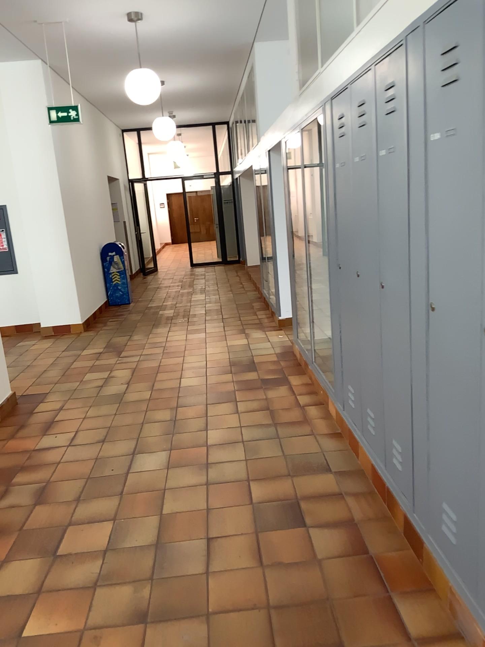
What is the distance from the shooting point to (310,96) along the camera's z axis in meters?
3.47

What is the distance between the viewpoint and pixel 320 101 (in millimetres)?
3375

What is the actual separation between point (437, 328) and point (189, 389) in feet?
10.1

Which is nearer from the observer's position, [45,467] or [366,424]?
[366,424]

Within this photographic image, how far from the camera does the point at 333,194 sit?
3371 mm

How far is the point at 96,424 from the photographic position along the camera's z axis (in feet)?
13.6

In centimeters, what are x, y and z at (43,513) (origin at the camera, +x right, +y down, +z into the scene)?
(-110, 109, 298)

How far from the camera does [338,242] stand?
333 cm

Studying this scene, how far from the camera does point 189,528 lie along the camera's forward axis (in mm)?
2734

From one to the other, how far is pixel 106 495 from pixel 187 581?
37.0 inches

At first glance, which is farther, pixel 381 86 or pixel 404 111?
pixel 381 86

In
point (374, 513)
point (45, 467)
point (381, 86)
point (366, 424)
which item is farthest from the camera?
point (45, 467)

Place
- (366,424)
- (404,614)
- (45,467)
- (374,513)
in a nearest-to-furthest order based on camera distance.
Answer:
(404,614)
(374,513)
(366,424)
(45,467)

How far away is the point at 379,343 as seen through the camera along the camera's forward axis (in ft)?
8.87

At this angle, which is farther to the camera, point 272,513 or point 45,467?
point 45,467

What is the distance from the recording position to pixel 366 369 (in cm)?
299

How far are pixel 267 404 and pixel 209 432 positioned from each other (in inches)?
25.2

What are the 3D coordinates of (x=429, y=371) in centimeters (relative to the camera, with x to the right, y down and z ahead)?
(73, 21, 209)

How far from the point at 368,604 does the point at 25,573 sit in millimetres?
1548

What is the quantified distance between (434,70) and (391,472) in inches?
72.6

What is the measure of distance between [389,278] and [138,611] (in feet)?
5.86

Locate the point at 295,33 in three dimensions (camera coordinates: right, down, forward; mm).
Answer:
(427, -2237, 4238)

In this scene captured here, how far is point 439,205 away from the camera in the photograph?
186 cm
